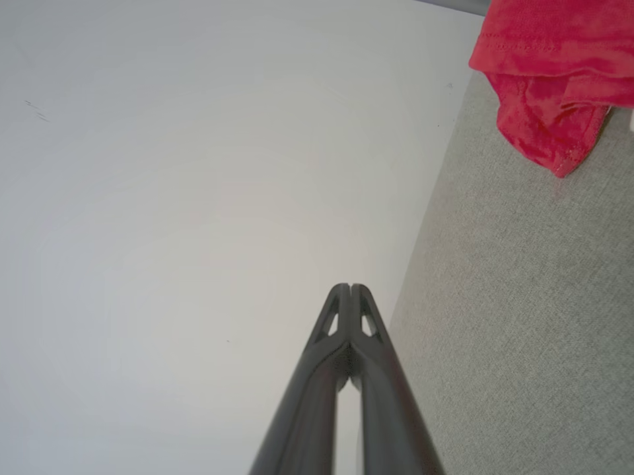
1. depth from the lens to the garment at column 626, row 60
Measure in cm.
11.6
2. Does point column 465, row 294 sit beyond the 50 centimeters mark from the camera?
No
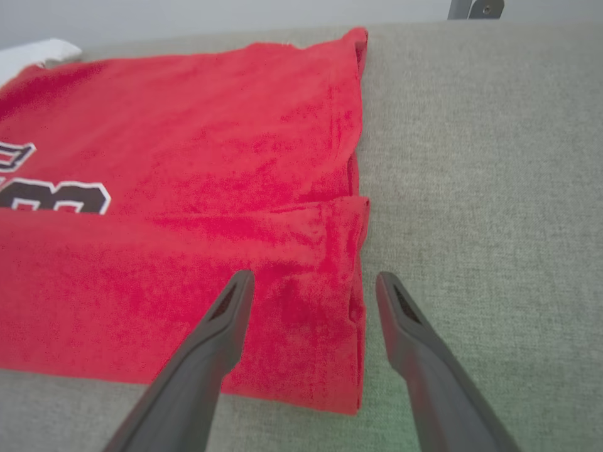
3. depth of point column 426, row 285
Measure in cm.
14.5
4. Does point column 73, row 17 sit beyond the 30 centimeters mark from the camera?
Yes
